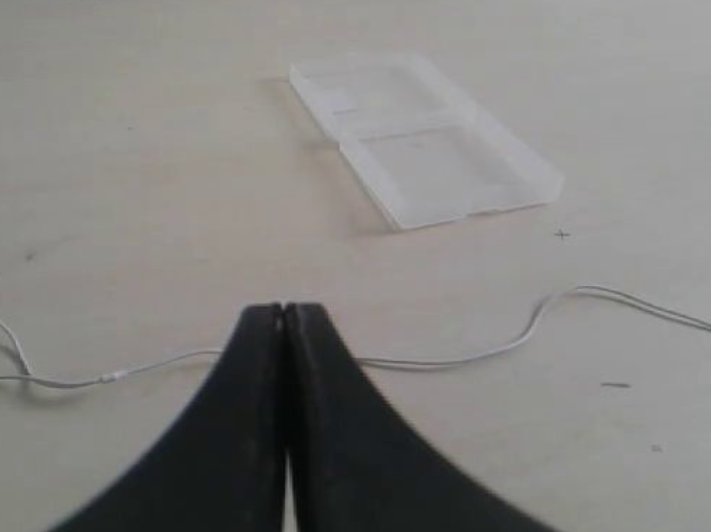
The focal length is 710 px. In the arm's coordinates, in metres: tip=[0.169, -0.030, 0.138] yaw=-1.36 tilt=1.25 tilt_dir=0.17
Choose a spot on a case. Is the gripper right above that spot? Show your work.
Case: at (422, 143)
Spot straight below the gripper: below the image
Offset right in the image ~ 0.121 m
Offset up in the image ~ 0.316 m
Image right, in the arm's axes = (cos(yaw), sin(yaw)) = (cos(-1.36), sin(-1.36)) = (0.209, -0.978)
Image up, in the arm's axes = (-sin(yaw), cos(yaw)) = (0.978, 0.209)
Move = offset right * image right + offset up * image up = 0.121 * (0.209, -0.978) + 0.316 * (0.978, 0.209) = (0.334, -0.052) m
Target = tip + move = (0.169, -0.030) + (0.334, -0.052) = (0.503, -0.082) m
Length of the move = sqrt(0.334**2 + (-0.052)**2) = 0.338 m
Lined up (within 0.02 m)? 0.338 >= 0.02, so no
